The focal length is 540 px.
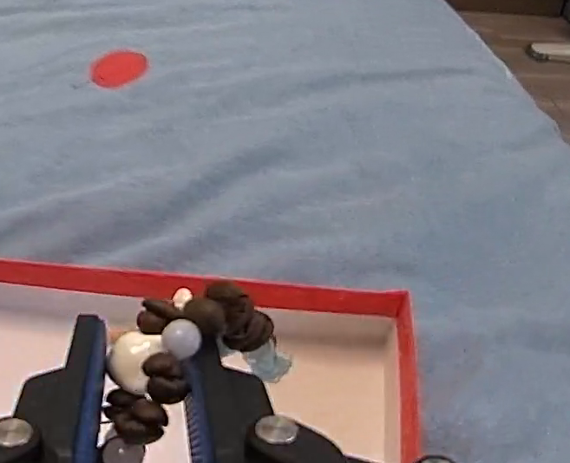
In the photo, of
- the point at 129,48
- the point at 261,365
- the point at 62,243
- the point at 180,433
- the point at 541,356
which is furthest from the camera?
the point at 129,48

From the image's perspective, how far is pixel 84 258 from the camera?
0.25 metres

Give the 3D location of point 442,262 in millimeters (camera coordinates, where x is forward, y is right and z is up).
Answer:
(264, 81, -16)

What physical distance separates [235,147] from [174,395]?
0.719ft

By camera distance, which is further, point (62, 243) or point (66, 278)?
point (62, 243)

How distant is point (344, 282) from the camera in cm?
25.2

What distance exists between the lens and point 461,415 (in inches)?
8.24

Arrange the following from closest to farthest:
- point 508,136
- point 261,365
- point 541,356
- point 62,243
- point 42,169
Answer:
point 261,365
point 541,356
point 62,243
point 42,169
point 508,136

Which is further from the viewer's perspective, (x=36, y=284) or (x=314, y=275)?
(x=314, y=275)

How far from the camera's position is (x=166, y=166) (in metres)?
0.30

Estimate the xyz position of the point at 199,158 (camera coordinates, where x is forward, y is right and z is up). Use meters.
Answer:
(0.302, -0.049, 0.042)

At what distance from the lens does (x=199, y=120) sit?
1.071ft

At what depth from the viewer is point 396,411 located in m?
0.20

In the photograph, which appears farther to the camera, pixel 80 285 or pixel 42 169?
pixel 42 169

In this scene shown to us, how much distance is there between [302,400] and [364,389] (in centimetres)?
2.7

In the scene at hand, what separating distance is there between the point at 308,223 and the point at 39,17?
0.33m

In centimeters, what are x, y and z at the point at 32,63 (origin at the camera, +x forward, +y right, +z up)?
(37.0, -19.5, 13.3)

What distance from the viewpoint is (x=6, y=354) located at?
0.22 meters

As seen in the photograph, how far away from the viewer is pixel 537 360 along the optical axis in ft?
0.76

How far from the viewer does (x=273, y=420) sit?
0.286 ft

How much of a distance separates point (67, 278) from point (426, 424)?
0.16 meters

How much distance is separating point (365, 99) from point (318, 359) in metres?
0.20
